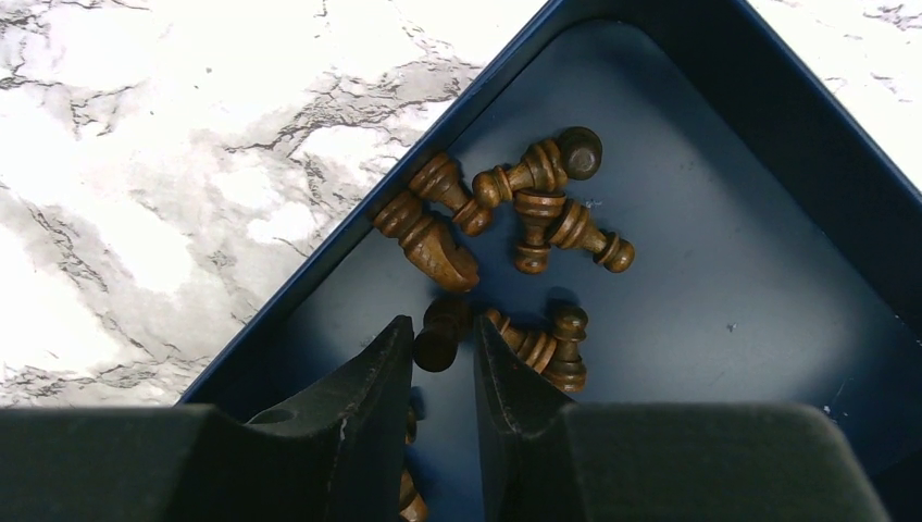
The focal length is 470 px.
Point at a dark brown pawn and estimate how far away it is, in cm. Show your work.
Location: (446, 320)
Endpoints: (423, 324), (459, 342)
Span in the image = √((459 - 423)² + (342 - 324)²) = 40 px
Physical span ≈ 1.3 cm
Distance = focal length × physical span / span in the image = 470 × 1.3 / 40 = 15.3 cm
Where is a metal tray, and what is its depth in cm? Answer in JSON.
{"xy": [760, 309], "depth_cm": 15.5}
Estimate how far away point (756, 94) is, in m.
0.110
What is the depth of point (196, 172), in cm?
17.3
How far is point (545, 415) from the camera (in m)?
0.073
